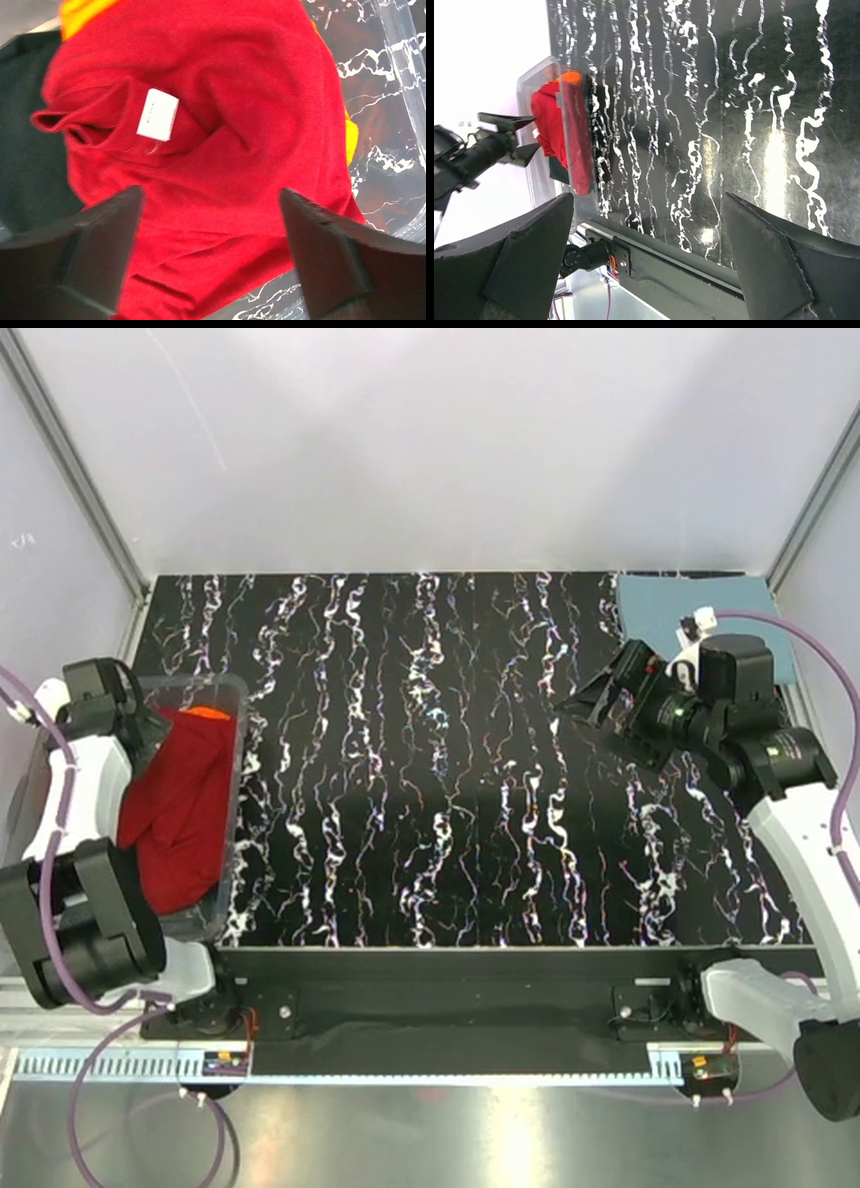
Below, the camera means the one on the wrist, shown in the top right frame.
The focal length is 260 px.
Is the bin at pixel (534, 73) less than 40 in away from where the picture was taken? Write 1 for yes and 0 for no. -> 1
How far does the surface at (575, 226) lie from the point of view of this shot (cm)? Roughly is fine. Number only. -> 71
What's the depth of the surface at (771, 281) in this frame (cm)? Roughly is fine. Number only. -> 9
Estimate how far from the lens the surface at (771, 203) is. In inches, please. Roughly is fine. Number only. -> 14
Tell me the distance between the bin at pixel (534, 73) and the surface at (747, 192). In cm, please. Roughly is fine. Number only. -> 61
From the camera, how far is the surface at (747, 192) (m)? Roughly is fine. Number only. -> 0.37
